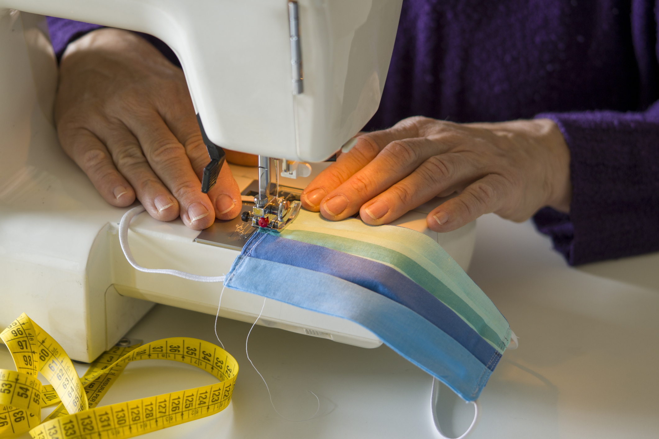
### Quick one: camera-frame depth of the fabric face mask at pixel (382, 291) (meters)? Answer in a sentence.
The camera is separated from the fabric face mask at pixel (382, 291) by 0.49 meters.

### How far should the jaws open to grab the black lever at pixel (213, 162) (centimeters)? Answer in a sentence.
The estimated width of the black lever at pixel (213, 162) is 1 centimeter.

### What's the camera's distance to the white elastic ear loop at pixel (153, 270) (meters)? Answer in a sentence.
The camera sees the white elastic ear loop at pixel (153, 270) at a depth of 0.52 meters.

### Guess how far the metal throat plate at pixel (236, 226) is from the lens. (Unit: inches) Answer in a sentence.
In camera coordinates, the metal throat plate at pixel (236, 226) has a depth of 21 inches.

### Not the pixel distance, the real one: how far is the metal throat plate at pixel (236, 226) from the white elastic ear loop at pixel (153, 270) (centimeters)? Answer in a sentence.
The Euclidean distance from the metal throat plate at pixel (236, 226) to the white elastic ear loop at pixel (153, 270) measures 6 centimeters.

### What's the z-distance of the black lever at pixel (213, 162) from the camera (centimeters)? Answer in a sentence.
Looking through the camera, the black lever at pixel (213, 162) is about 52 centimeters away.

